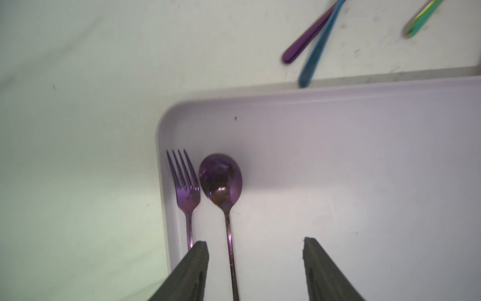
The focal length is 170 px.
(1) how far do the fingers have to go forward to get to the purple fork near (x=188, y=191)
Solution: about 59 mm
(2) Align with the purple spoon near (x=291, y=53): left or right?
Solution: right
(3) To aim straight at the tray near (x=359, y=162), how far up or down in the gripper frame should the gripper travel?
Solution: up by 7 mm
(4) Find the gripper-frame vertical offset from the pointing axis to the purple spoon near (x=291, y=53).
Solution: up by 92 mm
